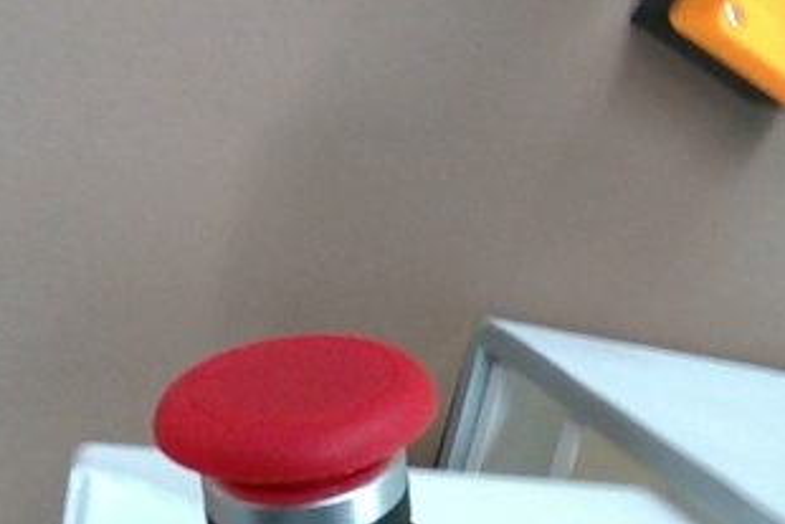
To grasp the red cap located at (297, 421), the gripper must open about 39 millimeters.
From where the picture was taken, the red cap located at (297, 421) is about 134 millimeters away.
